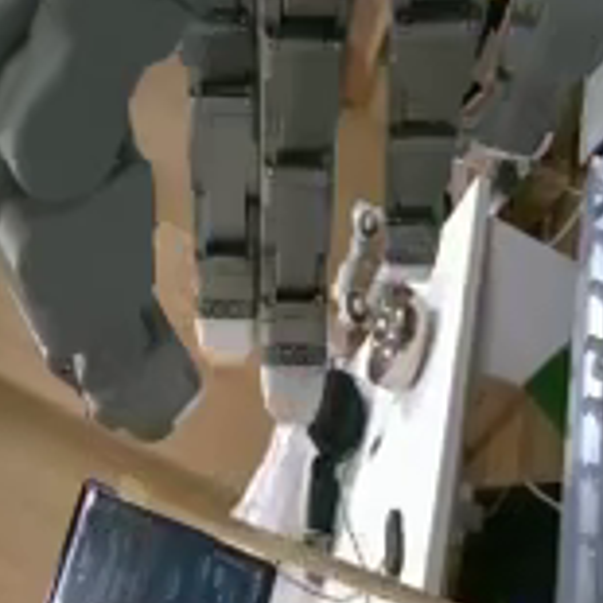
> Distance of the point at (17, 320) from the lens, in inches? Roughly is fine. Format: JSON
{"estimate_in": 94}
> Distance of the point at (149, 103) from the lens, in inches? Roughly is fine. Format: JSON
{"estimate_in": 122}
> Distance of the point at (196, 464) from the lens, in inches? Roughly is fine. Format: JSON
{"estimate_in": 95}
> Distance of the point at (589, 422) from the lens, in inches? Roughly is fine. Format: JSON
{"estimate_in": 10}
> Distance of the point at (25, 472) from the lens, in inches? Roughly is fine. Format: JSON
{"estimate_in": 93}
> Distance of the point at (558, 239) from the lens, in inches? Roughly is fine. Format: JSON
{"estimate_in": 75}
